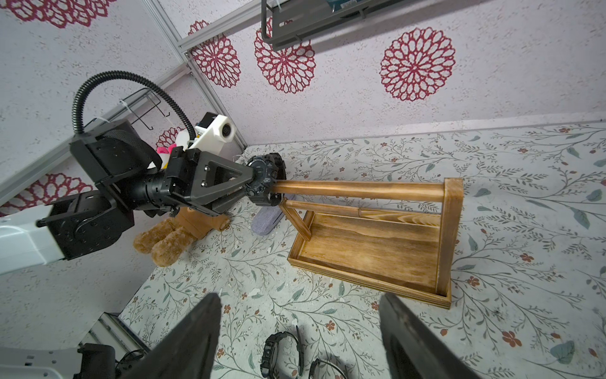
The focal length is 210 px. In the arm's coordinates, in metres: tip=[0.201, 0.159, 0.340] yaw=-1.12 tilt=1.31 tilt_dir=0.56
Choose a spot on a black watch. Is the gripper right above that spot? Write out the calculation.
Black watch: pixel (270, 350)
Going straight down, the gripper lands: below the picture
Gap right in the picture ≈ -0.172 m
Gap up in the picture ≈ 0.048 m
Picture right, in the arm's axes = (cos(yaw), sin(yaw)) = (cos(-1.12), sin(-1.12)) = (0.436, -0.900)
Picture up, in the arm's axes = (-sin(yaw), cos(yaw)) = (0.900, 0.436)
Move = gap right * picture right + gap up * picture up = -0.172 * (0.436, -0.900) + 0.048 * (0.900, 0.436) = (-0.032, 0.176) m
Goal = tip + move = (0.201, 0.159) + (-0.032, 0.176) = (0.169, 0.335) m
Length of the move = sqrt((-0.032)^2 + 0.176^2) = 0.179 m
Lined up (within 0.02 m)? 0.179 >= 0.02, so no
